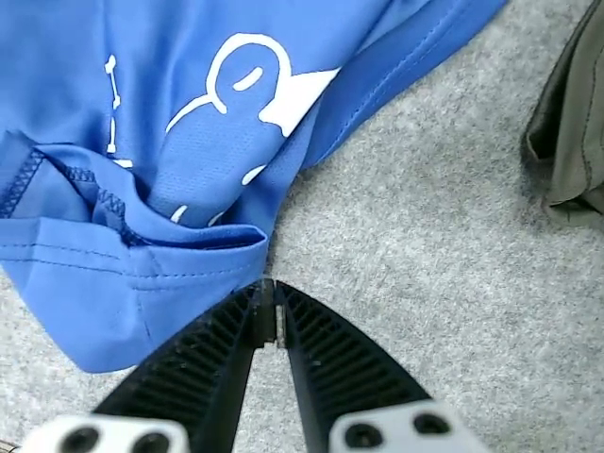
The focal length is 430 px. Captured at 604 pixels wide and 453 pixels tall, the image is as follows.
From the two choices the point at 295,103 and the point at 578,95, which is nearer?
the point at 295,103

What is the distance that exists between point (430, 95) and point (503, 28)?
0.035 m

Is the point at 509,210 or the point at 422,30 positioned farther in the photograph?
the point at 509,210

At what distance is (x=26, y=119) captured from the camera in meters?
0.159

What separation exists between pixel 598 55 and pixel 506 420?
18.6 cm

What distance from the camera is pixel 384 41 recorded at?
141mm

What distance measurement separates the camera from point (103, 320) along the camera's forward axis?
5.95 inches

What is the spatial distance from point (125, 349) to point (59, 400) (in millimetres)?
116

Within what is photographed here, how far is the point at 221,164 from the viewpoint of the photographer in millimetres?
139

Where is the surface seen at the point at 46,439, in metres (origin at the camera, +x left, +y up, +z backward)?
(0.040, -0.036, -0.070)

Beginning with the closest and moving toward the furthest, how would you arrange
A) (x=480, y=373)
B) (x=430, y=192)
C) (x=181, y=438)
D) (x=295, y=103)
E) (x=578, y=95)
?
(x=181, y=438) < (x=295, y=103) < (x=578, y=95) < (x=430, y=192) < (x=480, y=373)

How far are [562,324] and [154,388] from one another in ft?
0.668

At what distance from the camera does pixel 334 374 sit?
0.090m

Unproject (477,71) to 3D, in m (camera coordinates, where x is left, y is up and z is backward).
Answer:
(-0.074, 0.059, -0.171)

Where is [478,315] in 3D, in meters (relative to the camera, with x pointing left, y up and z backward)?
(-0.092, -0.046, -0.210)

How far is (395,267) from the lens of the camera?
0.202m

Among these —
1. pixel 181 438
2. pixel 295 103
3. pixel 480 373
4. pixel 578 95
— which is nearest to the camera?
pixel 181 438

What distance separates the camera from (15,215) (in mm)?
159

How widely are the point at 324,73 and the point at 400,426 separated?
0.314ft

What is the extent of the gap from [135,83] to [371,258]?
0.123m

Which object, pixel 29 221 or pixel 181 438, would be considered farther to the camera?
pixel 29 221

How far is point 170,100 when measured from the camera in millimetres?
152

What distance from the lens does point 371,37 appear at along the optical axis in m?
0.128
